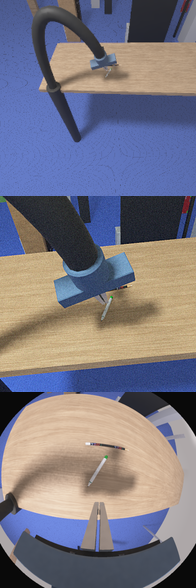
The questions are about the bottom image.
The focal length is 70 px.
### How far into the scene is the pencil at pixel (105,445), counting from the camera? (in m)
Estimated at 0.154 meters.

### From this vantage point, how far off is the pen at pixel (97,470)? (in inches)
6.5 inches from the camera.

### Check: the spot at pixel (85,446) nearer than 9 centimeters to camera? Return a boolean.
False

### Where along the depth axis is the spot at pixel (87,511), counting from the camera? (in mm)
I'd say 195 millimeters.

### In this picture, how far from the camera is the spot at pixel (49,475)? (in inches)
The camera is 5.8 inches from the spot at pixel (49,475).

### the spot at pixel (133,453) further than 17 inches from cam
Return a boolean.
False

